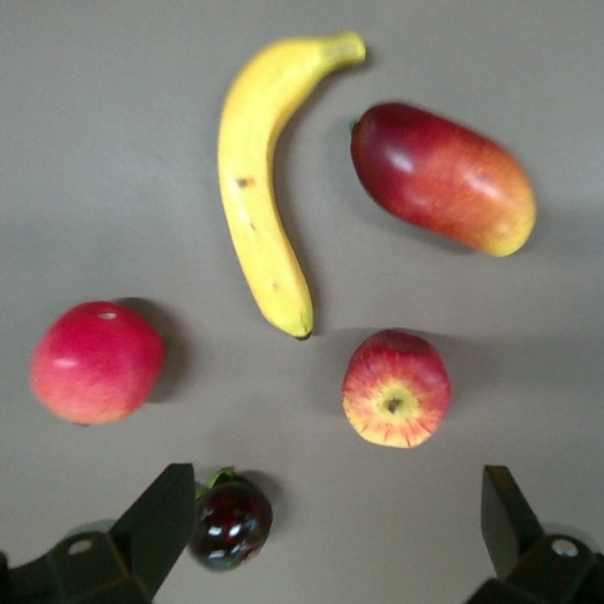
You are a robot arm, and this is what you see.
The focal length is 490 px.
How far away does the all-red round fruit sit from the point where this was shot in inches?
Approximately 11.6 inches.
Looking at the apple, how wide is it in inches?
2.6 inches
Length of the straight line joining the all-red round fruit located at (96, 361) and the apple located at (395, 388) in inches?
About 7.2 inches.
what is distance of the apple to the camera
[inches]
About 11.4 inches.
